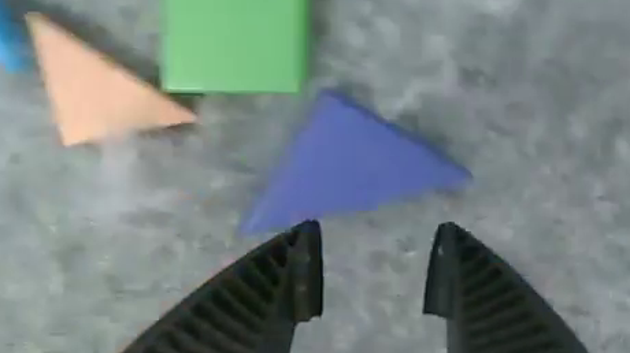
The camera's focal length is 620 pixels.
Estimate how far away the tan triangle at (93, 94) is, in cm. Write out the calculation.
Physical size ≈ 2.6 cm
Endpoints: (63, 142), (115, 62)
Size in the image = √((115 − 63)² + (142 − 62)²) = 95 px
Depth = focal length × physical size / size in the image = 620 × 2.6 / 95 = 17.0 cm
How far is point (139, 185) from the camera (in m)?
0.172
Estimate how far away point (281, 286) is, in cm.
10.6
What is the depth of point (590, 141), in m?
0.180
